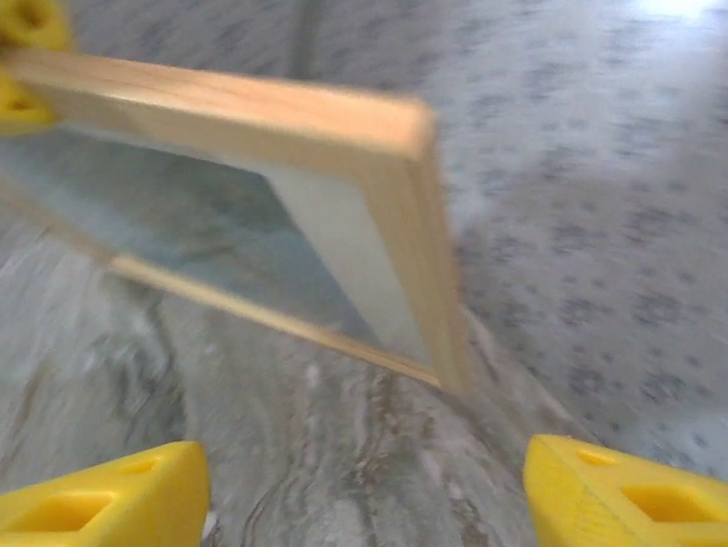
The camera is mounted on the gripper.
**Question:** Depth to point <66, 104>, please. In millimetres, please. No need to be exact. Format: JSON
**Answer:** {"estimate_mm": 170}

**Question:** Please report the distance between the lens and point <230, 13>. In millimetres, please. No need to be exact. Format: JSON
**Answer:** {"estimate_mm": 717}

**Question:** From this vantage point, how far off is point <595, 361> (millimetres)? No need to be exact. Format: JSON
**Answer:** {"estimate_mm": 557}

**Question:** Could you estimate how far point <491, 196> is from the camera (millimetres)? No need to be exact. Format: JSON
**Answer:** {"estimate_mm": 612}

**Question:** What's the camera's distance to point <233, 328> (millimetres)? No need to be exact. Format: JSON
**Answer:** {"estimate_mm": 550}

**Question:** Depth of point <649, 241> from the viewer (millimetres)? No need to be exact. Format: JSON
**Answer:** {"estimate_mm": 479}

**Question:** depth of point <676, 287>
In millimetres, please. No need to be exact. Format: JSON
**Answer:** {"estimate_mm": 470}

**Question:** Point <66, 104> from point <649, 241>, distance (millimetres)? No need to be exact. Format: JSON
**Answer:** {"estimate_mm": 498}

